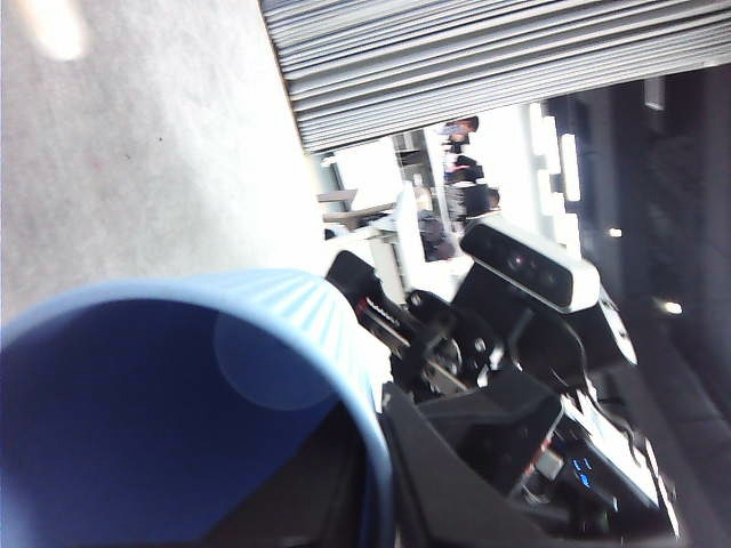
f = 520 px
Query: Quick one: pixel [32, 492] or pixel [130, 256], which is farther out from the camera?
1. pixel [130, 256]
2. pixel [32, 492]
Result: 1. pixel [130, 256]
Query: How far away does pixel [13, 466] sit from the point where this was shot?
1. 0.236 meters
2. 0.153 meters
3. 0.363 meters
4. 0.099 meters
Result: 4. 0.099 meters
Query: i need the depth for pixel [580, 296]
1. 0.217 meters
2. 0.115 meters
3. 0.412 meters
Result: 1. 0.217 meters
Query: Please report the distance between the lens and pixel [37, 500].
1. 0.221 meters
2. 0.104 meters
3. 0.049 meters
Result: 2. 0.104 meters
Query: Is pixel [54, 147] more distant from the camera than 0.2 meters?
1. Yes
2. No
Result: 1. Yes
Query: Please tell me the depth of pixel [249, 35] as seen from the camera.
1. 0.677 meters
2. 1.381 meters
3. 5.741 meters
4. 2.815 meters
Result: 1. 0.677 meters
